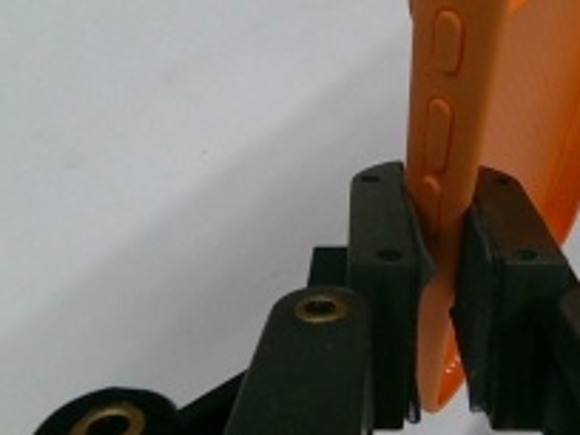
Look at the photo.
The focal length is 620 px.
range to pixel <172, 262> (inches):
10
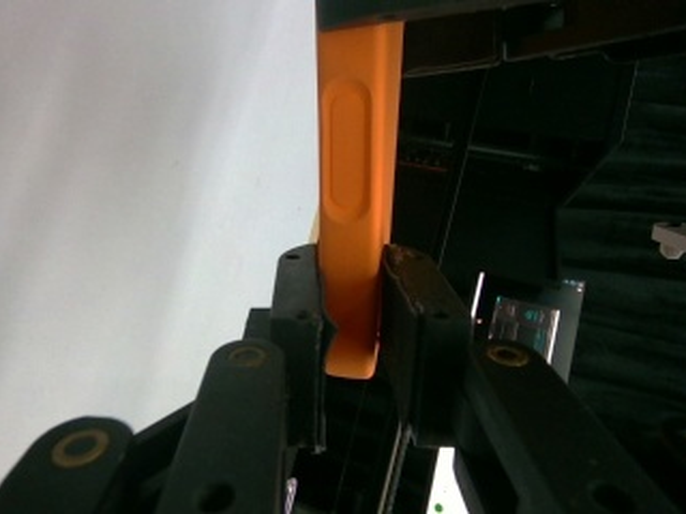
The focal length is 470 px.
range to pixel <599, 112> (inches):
58
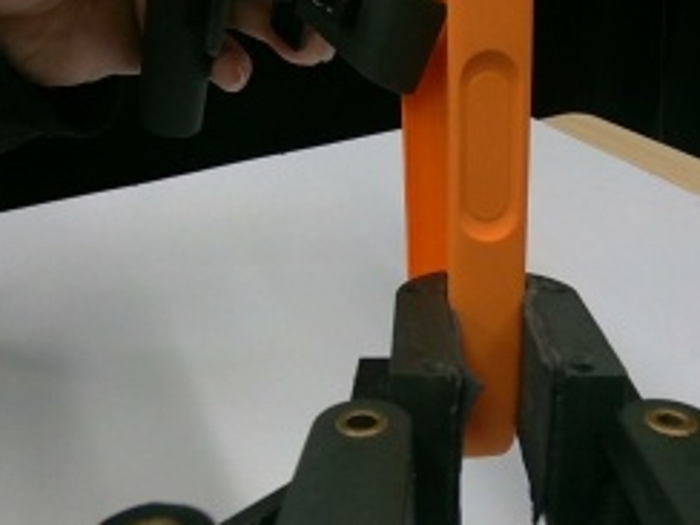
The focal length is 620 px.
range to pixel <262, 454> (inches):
11
